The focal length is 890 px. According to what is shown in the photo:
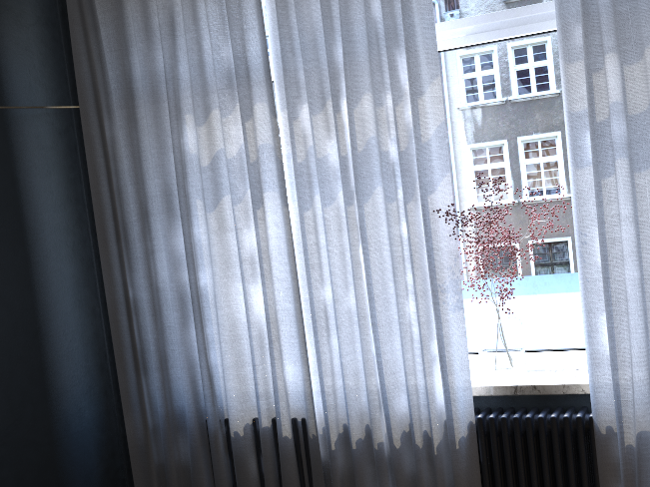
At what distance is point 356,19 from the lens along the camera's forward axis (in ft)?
10.9

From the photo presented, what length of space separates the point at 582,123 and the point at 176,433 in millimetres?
2155

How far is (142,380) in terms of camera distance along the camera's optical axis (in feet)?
12.8

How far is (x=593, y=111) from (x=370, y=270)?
3.24ft

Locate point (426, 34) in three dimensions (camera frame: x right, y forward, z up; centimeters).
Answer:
(37, 320, 75)

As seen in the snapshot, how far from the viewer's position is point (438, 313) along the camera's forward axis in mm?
3227

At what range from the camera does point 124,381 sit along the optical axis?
3.92m

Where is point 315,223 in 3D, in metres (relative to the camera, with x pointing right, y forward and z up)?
(-0.04, 3.43, 0.08)

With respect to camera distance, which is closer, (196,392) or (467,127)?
(467,127)

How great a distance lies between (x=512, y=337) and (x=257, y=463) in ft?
3.97

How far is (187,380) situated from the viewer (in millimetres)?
3772

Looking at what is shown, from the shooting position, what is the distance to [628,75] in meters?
2.87

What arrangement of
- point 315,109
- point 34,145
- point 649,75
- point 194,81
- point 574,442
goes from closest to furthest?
point 649,75 < point 574,442 < point 315,109 < point 194,81 < point 34,145

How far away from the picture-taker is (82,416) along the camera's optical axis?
399 centimetres

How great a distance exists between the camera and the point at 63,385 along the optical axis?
3.90m

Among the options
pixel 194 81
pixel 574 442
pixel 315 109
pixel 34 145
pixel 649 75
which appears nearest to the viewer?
pixel 649 75

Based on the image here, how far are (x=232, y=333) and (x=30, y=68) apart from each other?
145cm

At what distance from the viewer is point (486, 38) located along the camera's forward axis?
3.47 metres

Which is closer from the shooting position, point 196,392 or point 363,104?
point 363,104

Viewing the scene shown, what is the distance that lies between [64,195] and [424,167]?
5.68 ft

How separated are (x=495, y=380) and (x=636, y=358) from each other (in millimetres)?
576

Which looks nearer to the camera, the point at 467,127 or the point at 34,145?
the point at 467,127

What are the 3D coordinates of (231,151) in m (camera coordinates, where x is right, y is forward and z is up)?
(-0.37, 3.59, 0.37)
